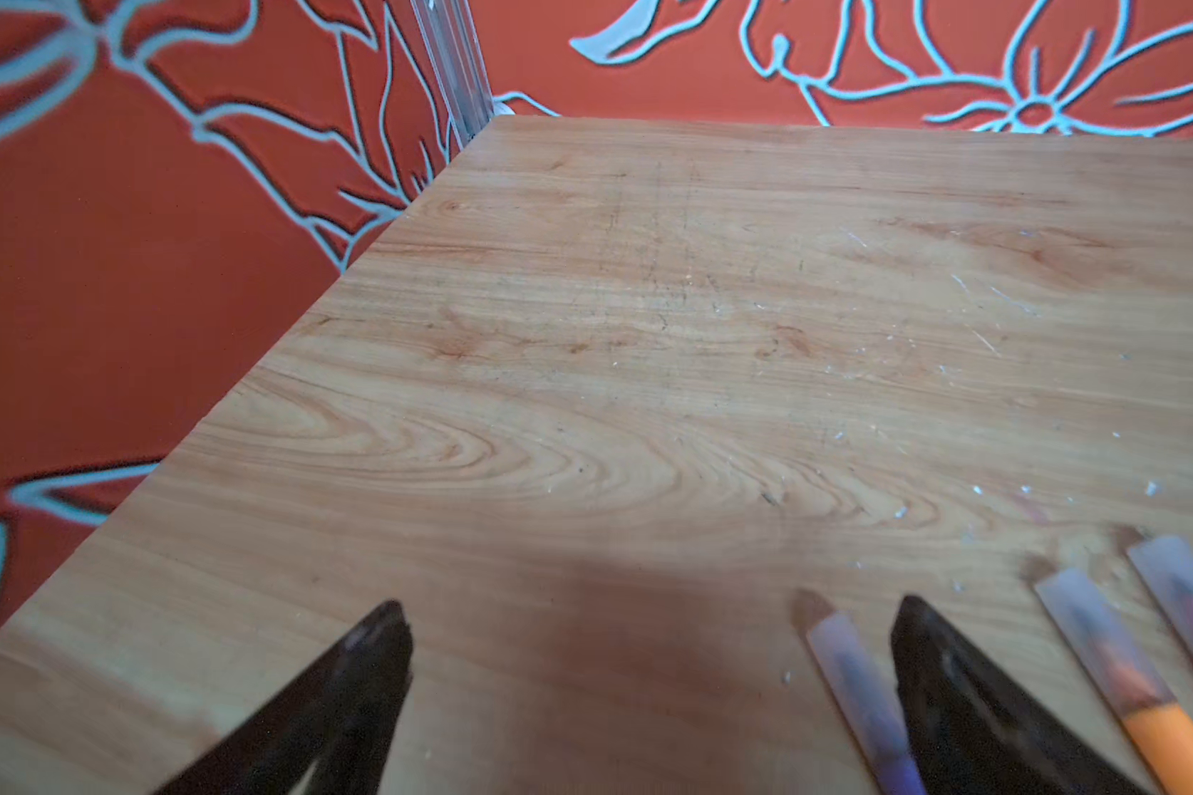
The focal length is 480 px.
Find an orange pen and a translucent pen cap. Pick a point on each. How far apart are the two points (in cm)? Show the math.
Orange pen: at (1179, 754), depth ≈ 12.8 cm
Translucent pen cap: at (1132, 686), depth ≈ 13.9 cm
Offset across the image ≈ 1.0 cm
Depth offset = 13.9 − 12.8 = 1.1 cm
Total distance = √(offset across the image² + depth offset²) = √(1.0² + 1.1²) = 1.5 cm
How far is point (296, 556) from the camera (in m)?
0.194
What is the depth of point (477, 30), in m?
0.452
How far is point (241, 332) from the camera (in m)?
0.305
